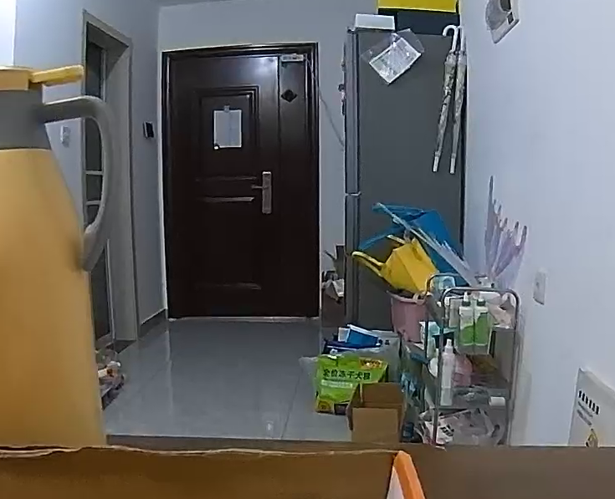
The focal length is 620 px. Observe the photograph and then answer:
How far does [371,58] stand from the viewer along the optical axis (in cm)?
286.7

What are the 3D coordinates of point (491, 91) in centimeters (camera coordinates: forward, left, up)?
(233.0, -70.5, 64.9)

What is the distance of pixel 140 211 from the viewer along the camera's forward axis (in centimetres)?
424.2

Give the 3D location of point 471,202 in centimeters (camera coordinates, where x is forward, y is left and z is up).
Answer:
(269.5, -71.4, 22.7)

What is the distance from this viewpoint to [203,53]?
4573mm

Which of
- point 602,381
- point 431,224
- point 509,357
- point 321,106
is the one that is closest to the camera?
point 602,381

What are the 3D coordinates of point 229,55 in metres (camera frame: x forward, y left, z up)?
(4.579, 0.568, 1.504)

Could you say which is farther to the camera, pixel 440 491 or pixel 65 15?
pixel 65 15

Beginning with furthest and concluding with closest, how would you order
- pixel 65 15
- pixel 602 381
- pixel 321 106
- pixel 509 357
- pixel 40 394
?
pixel 321 106 > pixel 65 15 > pixel 509 357 > pixel 602 381 > pixel 40 394

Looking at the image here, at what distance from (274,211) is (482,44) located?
245.0cm

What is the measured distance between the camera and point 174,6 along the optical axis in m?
4.536

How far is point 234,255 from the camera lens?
15.263 ft

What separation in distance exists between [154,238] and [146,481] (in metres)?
4.300

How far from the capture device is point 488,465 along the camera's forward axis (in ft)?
1.477

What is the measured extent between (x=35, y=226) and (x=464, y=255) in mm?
2530

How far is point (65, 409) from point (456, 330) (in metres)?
1.579

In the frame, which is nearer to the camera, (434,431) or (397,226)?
(434,431)

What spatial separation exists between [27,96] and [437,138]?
2.627 metres

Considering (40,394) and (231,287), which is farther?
(231,287)

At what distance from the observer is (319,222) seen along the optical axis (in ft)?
15.118

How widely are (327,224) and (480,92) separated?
2.217 metres

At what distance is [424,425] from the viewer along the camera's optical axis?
6.730ft

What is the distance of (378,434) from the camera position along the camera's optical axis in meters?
1.990
